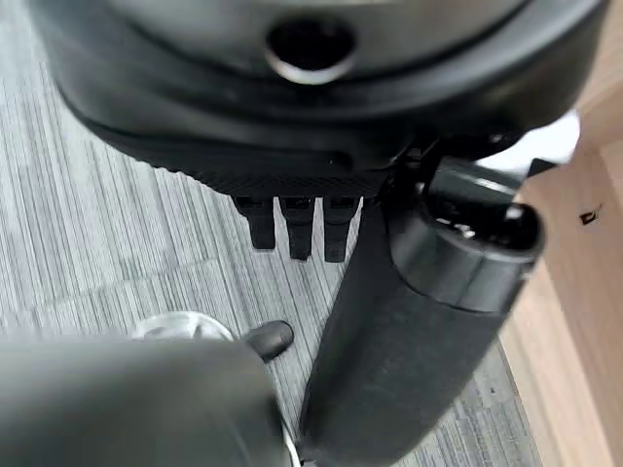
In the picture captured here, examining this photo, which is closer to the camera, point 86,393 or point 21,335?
point 86,393

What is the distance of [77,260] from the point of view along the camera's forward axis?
0.537m

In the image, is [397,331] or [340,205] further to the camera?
[340,205]

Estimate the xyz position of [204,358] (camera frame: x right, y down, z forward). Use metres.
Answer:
(-0.044, 0.041, 0.107)

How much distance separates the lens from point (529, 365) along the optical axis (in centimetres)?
55.3

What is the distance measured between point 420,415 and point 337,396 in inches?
0.81

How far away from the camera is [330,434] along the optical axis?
8.2 centimetres

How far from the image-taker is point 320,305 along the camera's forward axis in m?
0.580

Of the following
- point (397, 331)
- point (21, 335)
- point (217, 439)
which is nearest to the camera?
point (397, 331)

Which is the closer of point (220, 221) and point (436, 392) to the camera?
point (436, 392)

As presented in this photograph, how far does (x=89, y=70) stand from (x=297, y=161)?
1.44 inches

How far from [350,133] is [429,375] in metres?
0.053

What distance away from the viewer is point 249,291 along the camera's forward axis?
0.567 m

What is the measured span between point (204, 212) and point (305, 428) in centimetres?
55.0

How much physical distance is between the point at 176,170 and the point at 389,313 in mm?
58

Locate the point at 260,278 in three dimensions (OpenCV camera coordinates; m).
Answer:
(-0.128, 0.066, 0.573)

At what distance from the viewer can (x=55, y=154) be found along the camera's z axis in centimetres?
55.8

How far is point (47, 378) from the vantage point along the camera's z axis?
0.225ft

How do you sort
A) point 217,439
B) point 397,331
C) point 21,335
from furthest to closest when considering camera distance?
point 21,335 > point 217,439 > point 397,331

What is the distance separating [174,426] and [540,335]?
0.658 m

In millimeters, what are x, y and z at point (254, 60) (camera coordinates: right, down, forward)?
(-11, -28, 45)

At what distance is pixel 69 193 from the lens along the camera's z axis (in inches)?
21.70

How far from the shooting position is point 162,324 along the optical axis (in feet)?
1.761
